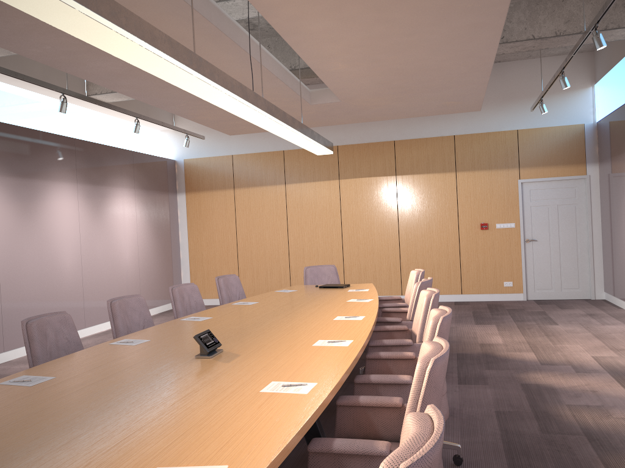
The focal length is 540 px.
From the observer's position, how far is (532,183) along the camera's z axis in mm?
9590

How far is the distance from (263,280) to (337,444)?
874 centimetres

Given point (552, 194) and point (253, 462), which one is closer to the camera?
point (253, 462)

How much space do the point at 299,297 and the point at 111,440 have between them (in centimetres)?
390

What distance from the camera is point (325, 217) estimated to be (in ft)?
34.4

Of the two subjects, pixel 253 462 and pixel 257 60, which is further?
pixel 257 60

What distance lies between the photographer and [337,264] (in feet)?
34.3

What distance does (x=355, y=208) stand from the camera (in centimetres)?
1034

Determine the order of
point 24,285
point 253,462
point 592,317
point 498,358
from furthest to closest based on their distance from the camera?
1. point 592,317
2. point 24,285
3. point 498,358
4. point 253,462

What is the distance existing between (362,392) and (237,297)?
385 cm

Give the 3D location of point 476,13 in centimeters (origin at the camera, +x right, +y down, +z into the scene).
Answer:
(128, -172, 422)

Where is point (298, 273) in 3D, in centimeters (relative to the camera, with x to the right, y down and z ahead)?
(-28, 79, 1066)

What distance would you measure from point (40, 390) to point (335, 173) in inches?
322

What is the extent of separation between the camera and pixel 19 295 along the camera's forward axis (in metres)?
7.06

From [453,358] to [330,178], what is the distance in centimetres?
531

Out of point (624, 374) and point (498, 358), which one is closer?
point (624, 374)

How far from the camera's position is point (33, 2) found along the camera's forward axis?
2045mm

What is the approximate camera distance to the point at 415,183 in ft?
33.0

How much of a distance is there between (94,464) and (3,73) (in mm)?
4859

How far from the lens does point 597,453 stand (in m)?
3.36

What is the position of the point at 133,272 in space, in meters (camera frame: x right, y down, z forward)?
(-3.18, 0.69, 9.60)

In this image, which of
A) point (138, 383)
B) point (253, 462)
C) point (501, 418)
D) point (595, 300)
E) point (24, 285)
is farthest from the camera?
point (595, 300)

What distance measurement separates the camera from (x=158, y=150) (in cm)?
1128
